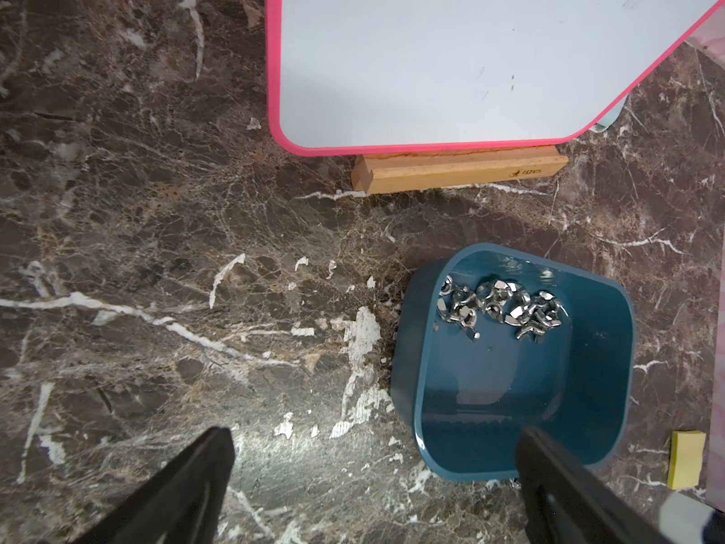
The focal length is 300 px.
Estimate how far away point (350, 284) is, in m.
0.254
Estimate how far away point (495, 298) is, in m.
0.307
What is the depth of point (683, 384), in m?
0.461
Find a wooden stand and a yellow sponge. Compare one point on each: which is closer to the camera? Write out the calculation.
Wooden stand: pixel (461, 170), depth ≈ 22.4 cm
Yellow sponge: pixel (686, 459), depth ≈ 45.5 cm
Comparison: 22.4 < 45.5
Closer to the camera: wooden stand
